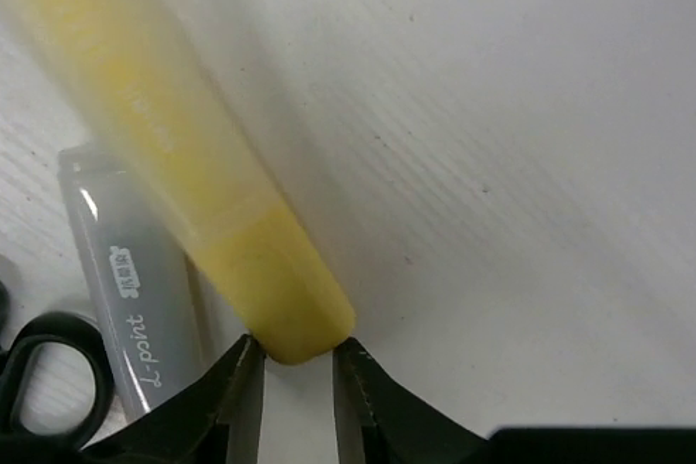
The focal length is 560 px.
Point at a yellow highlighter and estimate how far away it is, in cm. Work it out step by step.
Location: (105, 34)
Edges: (121, 157), (214, 91)
Size in the image = √((214 − 121)² + (157 − 91)²) = 114 px
Real size ≈ 2.3 cm
Depth = focal length × real size / size in the image = 560 × 2.3 / 114 = 11.3 cm
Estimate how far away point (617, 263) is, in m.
0.147
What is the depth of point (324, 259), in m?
0.142
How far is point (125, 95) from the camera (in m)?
0.108
